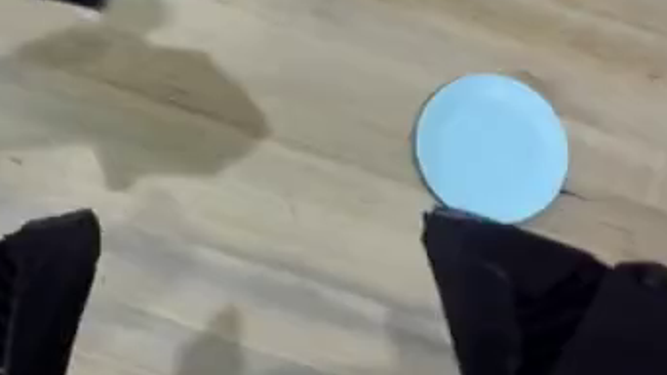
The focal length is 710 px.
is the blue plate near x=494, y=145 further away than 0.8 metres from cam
No
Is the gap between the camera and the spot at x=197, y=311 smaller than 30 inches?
Yes
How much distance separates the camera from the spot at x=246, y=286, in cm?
Roughly 50.2 centimetres
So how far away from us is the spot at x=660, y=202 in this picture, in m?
Roughly 0.567 metres
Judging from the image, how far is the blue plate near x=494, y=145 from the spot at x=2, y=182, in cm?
Roughly 36.0 centimetres
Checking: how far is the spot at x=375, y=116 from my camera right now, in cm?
Roughly 54.3 centimetres
